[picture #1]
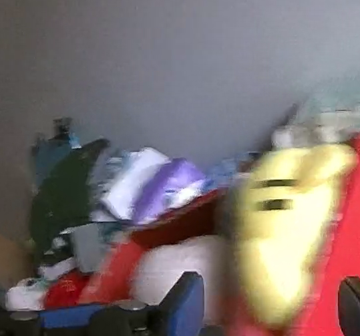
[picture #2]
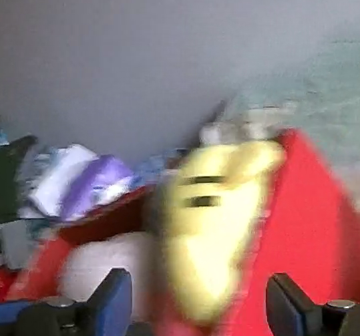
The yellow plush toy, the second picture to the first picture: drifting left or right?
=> Right
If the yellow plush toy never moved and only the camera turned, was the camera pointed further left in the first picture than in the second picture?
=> Yes
